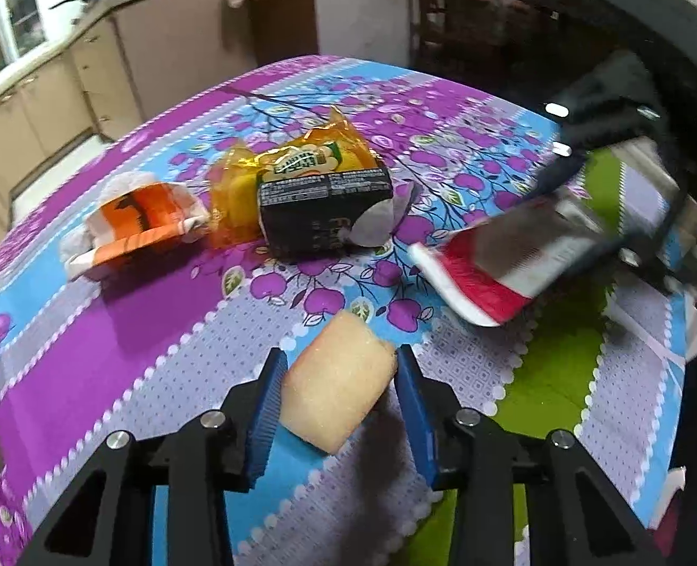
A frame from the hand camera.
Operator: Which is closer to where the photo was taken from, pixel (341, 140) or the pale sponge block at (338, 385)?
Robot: It's the pale sponge block at (338, 385).
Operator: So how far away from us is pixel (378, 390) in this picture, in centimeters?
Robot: 10.6 cm from the camera.
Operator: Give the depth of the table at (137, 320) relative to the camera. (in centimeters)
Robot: I'd say 15.6 cm.
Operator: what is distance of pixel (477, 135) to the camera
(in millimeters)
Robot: Roughly 264 mm from the viewpoint.
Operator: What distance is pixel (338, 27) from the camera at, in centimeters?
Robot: Its depth is about 92.8 cm.
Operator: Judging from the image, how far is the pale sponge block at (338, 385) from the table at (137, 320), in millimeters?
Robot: approx 128 mm
